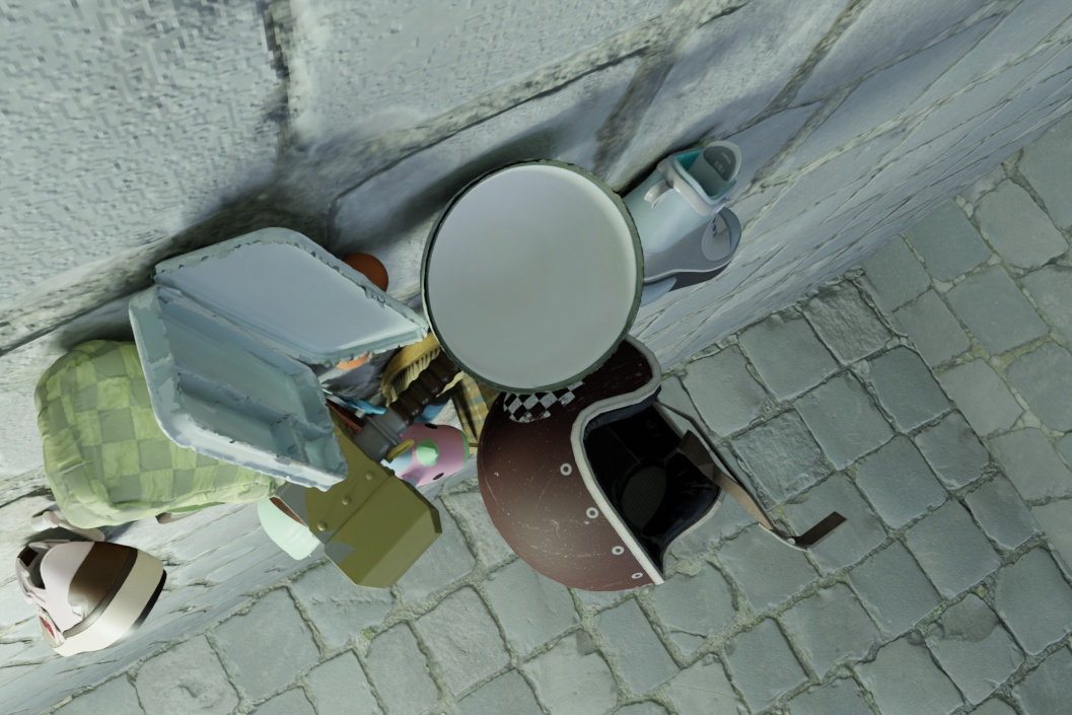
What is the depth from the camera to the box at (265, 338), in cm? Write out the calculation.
Edges: (134, 343), (344, 462)
True size across the line of sight ≈ 14.3 cm
Size in the image = √((344 − 134)² + (462 − 343)²) = 241 px
Focal length ≈ 930 px
Distance = focal length × true size / size in the image = 930 × 14.3 / 241 = 55.2 cm
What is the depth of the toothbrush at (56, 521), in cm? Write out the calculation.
Edges: (31, 522), (104, 534)
True size across the line of sight ≈ 7.1 cm
Size in the image = √((104 − 31)² + (534 − 522)²) = 74 px
Distance = focal length × true size / size in the image = 930 × 7.1 / 74 = 89.2 cm
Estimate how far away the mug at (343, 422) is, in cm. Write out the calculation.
Edges: (348, 408), (283, 513)
True size across the line of sight ≈ 12.3 cm
Size in the image = √((348 − 283)² + (513 − 408)²) = 123 px
Distance = focal length × true size / size in the image = 930 × 12.3 / 123 = 93.0 cm
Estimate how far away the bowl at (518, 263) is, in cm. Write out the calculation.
Edges: (531, 160), (531, 394)
True size across the line of sight ≈ 15.9 cm
Size in the image = 394 − 160 = 234 px
Distance = focal length × true size / size in the image = 930 × 15.9 / 234 = 63.2 cm
